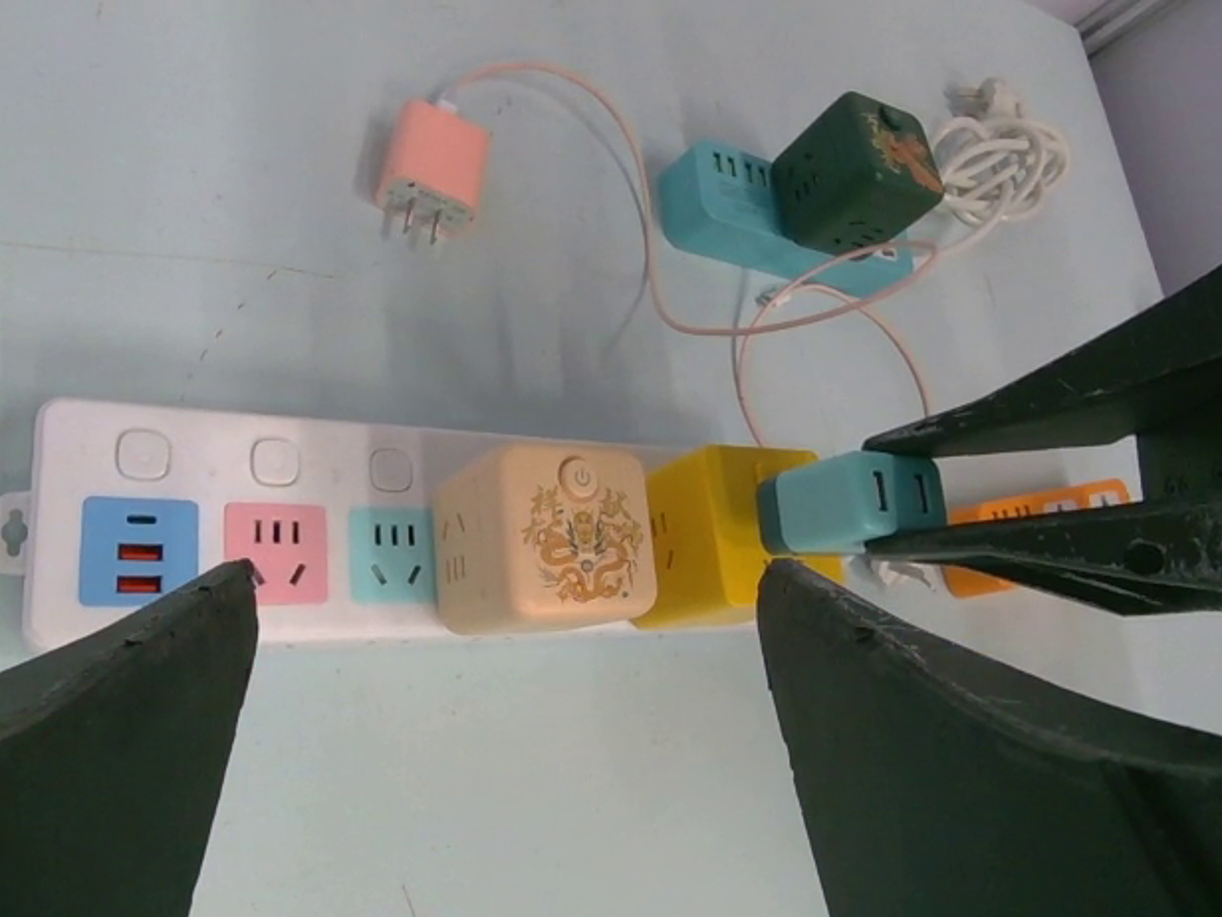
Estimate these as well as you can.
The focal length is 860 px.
Operator: Toward the beige cube plug: must the white power strip shift left or right in the frame?
Robot: right
Operator: The spot occupied by the yellow cube adapter seen at (x=703, y=487) is where the white power strip seen at (x=165, y=465) needs to end up; what move in the camera's left/right, up/down and forward/back directions gets it there? Use m. Use signs: + is right and up and forward.
Robot: (0.179, -0.007, 0.029)
Operator: Hey, can you tell me if the beige cube plug is wider than 0.04 m? (yes/no)
Robot: yes
